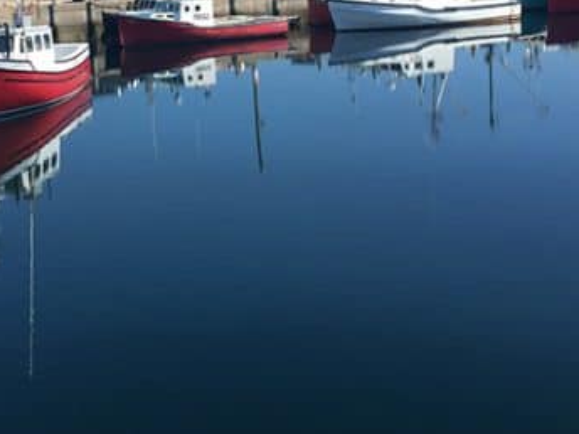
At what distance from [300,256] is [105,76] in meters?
27.1

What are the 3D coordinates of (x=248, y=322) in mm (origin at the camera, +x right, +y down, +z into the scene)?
(-535, 1346, 13709)

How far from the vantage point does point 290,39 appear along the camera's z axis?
176ft

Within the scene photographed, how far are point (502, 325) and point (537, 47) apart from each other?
120 ft

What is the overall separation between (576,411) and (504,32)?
150 feet

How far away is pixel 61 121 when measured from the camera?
101 ft

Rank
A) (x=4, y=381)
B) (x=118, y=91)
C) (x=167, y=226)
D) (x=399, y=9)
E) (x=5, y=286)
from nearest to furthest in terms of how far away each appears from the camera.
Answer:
(x=4, y=381), (x=5, y=286), (x=167, y=226), (x=118, y=91), (x=399, y=9)

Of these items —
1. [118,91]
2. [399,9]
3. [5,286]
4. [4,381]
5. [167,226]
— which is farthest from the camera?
[399,9]

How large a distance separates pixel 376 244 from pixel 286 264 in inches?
71.8

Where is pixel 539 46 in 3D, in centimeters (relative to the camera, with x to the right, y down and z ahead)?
(1120, -770, 4858)

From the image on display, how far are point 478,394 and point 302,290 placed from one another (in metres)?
4.00

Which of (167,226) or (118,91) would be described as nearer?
(167,226)

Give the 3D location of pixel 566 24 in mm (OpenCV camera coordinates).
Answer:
(14740, -10319, 57781)

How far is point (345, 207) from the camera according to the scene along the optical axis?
20.0m

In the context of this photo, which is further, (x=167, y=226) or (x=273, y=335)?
(x=167, y=226)

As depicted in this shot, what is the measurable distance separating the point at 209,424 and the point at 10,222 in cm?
1006

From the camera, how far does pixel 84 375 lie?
12.1 m

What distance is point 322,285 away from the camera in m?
15.1

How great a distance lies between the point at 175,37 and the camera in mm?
48839

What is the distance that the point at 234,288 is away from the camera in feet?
49.6

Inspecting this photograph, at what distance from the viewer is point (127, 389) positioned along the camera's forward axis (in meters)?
11.7

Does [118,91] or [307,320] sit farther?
[118,91]

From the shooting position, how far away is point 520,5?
6128cm
